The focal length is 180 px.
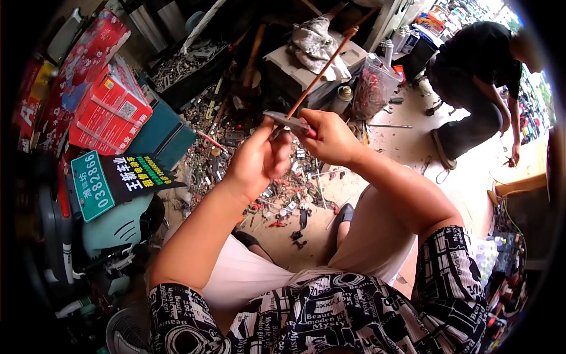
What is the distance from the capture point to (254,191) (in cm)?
26.2

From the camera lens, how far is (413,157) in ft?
2.469

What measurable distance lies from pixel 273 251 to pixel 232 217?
1.587 feet

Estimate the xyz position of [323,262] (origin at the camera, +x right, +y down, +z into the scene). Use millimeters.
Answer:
(153, 373, 659)

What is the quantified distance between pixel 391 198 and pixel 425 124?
0.836 metres

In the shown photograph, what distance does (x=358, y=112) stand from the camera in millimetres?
708

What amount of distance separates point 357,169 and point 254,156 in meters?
0.164

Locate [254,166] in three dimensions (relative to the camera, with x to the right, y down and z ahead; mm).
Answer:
(-41, -4, 238)

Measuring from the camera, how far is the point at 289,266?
25.54 inches

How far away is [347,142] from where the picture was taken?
27.5 centimetres

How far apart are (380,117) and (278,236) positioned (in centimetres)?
70.7

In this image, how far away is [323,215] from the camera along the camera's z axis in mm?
687

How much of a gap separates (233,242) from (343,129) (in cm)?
33.2

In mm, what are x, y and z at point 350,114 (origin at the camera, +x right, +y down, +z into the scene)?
(288, -243, 743)

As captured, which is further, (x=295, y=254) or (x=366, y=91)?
(x=295, y=254)

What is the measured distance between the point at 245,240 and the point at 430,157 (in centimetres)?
99.1

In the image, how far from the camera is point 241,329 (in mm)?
171

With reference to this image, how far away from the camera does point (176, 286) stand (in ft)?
0.630

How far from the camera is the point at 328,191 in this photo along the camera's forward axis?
0.704 meters
